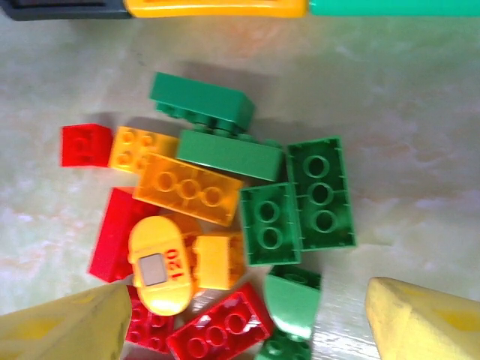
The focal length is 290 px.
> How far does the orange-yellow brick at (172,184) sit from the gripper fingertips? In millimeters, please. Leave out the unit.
115
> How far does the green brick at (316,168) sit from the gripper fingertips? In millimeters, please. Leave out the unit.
102
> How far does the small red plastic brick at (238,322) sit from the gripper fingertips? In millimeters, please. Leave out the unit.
103
